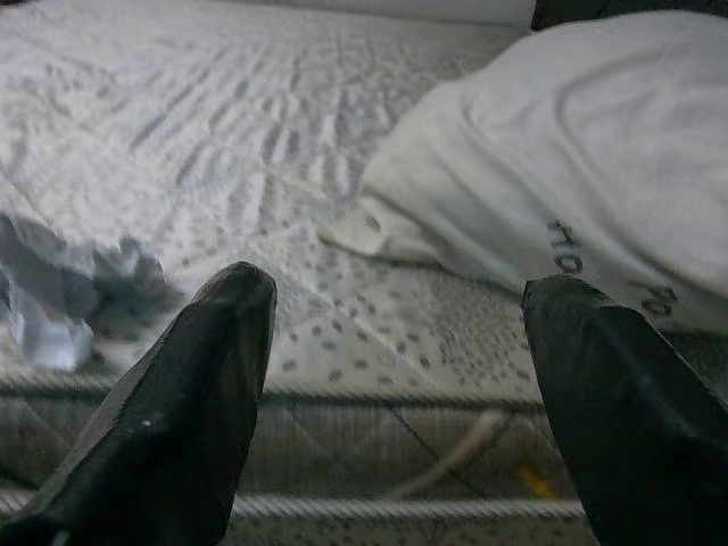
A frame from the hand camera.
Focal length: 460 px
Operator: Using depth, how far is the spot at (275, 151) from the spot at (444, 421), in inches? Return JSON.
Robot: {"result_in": 13.8}
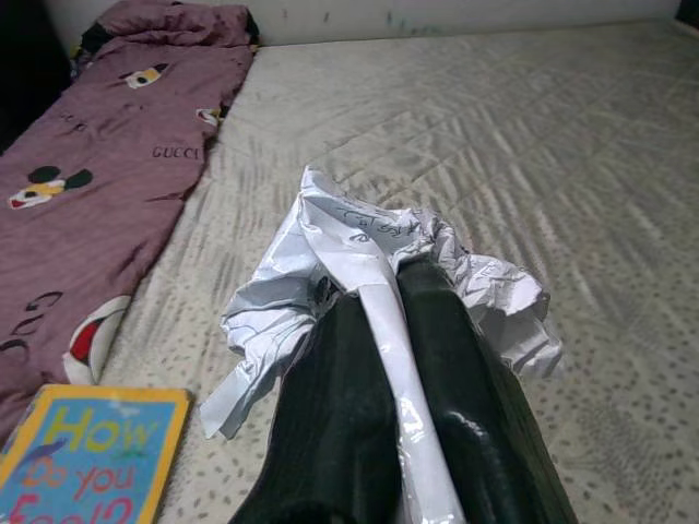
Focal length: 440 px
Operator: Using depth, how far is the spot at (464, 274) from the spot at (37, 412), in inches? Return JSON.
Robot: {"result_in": 20.3}
